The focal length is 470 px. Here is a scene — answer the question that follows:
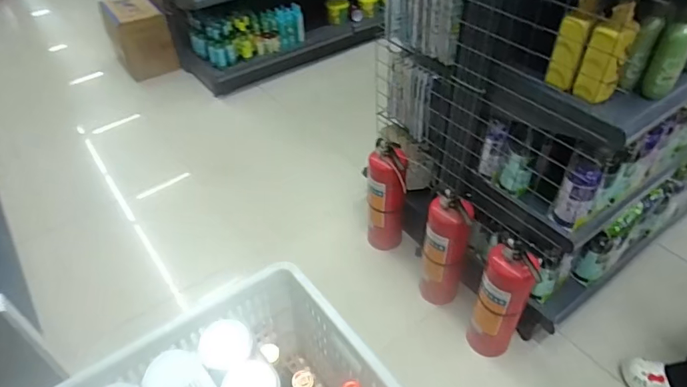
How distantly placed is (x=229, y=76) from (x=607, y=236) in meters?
1.963

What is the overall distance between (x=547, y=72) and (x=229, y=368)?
0.937 metres

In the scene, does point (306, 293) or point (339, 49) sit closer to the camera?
point (306, 293)

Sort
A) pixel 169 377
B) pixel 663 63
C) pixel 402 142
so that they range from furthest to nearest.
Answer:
1. pixel 402 142
2. pixel 663 63
3. pixel 169 377

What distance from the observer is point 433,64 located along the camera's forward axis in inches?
52.40

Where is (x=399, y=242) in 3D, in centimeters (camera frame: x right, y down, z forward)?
(19.7, 17.4, 167.3)

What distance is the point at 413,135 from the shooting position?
153.7cm

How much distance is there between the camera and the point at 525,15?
3.243 ft

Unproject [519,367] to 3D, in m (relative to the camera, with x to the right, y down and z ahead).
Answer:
(0.528, 0.520, 1.414)

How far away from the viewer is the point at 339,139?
9.262 feet

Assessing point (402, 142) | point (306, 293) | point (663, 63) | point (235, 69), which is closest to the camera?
point (306, 293)

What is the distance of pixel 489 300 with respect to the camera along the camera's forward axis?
1.289m

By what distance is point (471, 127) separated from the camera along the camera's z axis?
128.2 centimetres

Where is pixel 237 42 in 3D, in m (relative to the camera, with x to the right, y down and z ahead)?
(-0.559, -0.794, 2.485)

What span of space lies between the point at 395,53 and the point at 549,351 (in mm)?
1004

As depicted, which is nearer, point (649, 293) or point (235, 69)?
point (649, 293)

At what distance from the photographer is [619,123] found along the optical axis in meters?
0.955

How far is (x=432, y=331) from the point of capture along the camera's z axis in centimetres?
162.1

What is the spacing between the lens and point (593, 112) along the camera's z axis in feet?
3.208

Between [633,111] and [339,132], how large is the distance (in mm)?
1921

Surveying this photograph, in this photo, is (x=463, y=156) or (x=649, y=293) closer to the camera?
(x=463, y=156)

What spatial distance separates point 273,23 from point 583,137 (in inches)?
76.81

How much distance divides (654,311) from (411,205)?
0.882 meters
